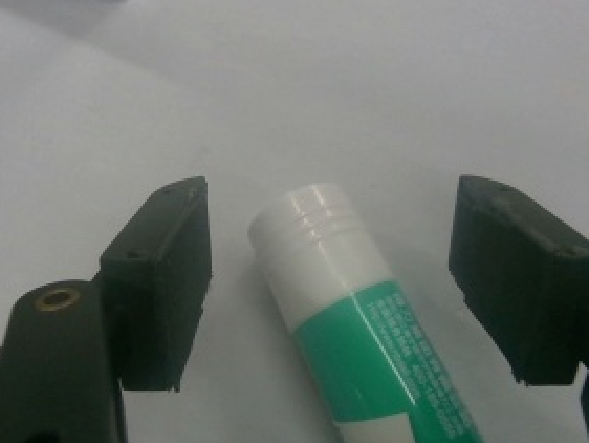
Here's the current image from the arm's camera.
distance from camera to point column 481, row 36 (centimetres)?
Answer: 15.5 cm
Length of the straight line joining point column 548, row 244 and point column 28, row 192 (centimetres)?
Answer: 12.8 cm
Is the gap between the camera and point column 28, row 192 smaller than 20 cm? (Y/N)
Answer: Y
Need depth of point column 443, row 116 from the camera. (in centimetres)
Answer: 14.1 cm
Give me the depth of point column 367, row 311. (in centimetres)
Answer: 9.0 cm
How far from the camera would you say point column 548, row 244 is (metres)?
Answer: 0.072 m
